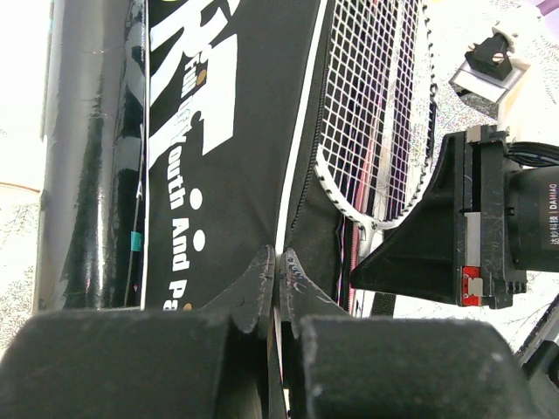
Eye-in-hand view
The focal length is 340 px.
Query: Please give distance of the point at (x=4, y=248) from the point at (x=88, y=355). [meters]
Result: As the crow flies, the point at (x=4, y=248) to the point at (x=88, y=355) is 0.292 meters.
Query: Depth to the point at (x=88, y=355), please. [meters]
Result: The range from the camera to the point at (x=88, y=355) is 0.032 meters.
Query: How far does the camera sit from the point at (x=4, y=248)? [meters]
Result: Along the camera's viewing axis, the point at (x=4, y=248) is 0.254 meters out.
Query: From this vantage point, how far off is the point at (x=120, y=343)? [meters]
Result: The range from the camera to the point at (x=120, y=343) is 0.033 meters.
Query: Find the distance between the point at (x=426, y=216) and the camera. [meters]
Result: The estimated depth of the point at (x=426, y=216) from the camera is 0.209 meters.
Query: how far apart the point at (x=426, y=216) and the point at (x=155, y=142)
[meters]
Result: In the real scene, the point at (x=426, y=216) and the point at (x=155, y=142) are separated by 0.195 meters, point to point.
Query: Is the point at (x=127, y=243) nearer than 0.4 meters to the camera or not?
Result: yes
Query: Give the 3D distance separating the point at (x=120, y=343) and the point at (x=52, y=35). [meters]
Result: The point at (x=120, y=343) and the point at (x=52, y=35) sit about 0.297 meters from each other.
